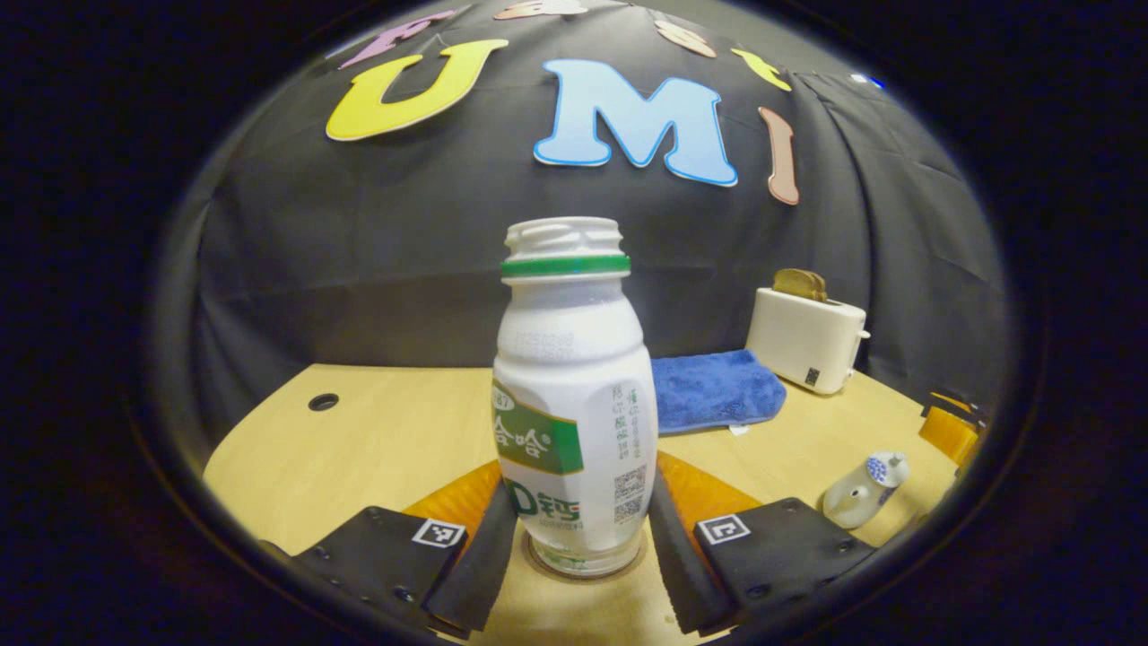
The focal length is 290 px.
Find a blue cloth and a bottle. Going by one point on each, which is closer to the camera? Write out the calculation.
Blue cloth: at (715, 388), depth ≈ 32.8 cm
Bottle: at (576, 405), depth ≈ 7.2 cm
Depths: 7.2 < 32.8
Closer to the camera: bottle
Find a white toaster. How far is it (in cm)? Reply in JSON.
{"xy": [807, 333], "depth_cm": 37.1}
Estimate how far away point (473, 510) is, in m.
0.079
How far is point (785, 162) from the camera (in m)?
0.443
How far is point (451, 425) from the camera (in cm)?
29.2
